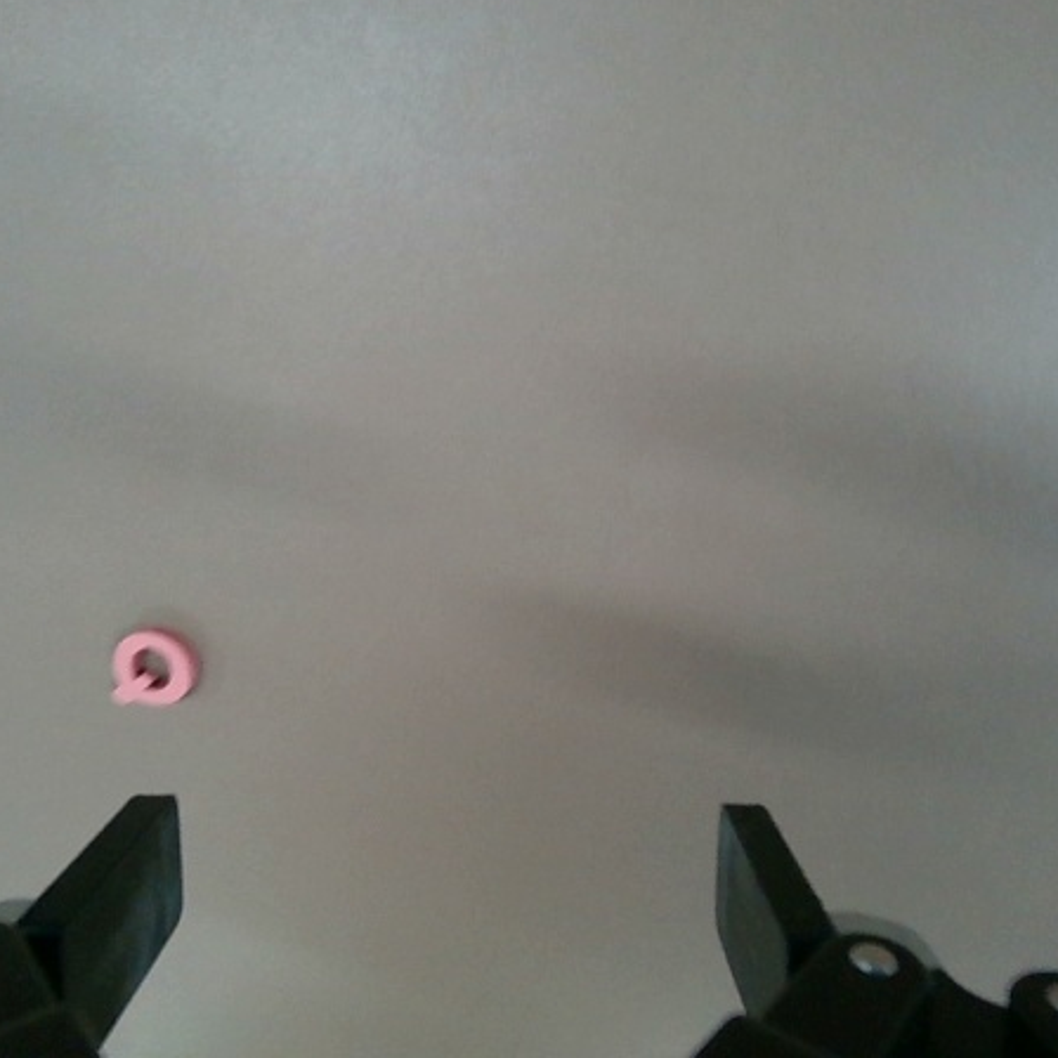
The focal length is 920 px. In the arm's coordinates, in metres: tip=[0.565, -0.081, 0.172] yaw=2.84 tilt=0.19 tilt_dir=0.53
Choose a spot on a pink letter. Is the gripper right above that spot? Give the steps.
Pink letter: at (154, 669)
Spot straight below the gripper: (542, 561)
Gap right in the image ≈ -0.158 m
Gap up in the image ≈ -0.050 m
Image right, in the arm's axes = (cos(yaw), sin(yaw)) = (cos(2.84), sin(2.84)) = (-0.955, 0.297)
Image up, in the arm's axes = (-sin(yaw), cos(yaw)) = (-0.297, -0.955)
Move = gap right * image right + gap up * image up = -0.158 * (-0.955, 0.297) + (-0.050) * (-0.297, -0.955) = (0.166, 0.001) m
Goal = tip + move = (0.565, -0.081) + (0.166, 0.001) = (0.731, -0.080) m
Length of the move = sqrt(0.166^2 + 0.001^2) = 0.166 m
Lined up (within 0.02 m)? 0.166 >= 0.02, so no
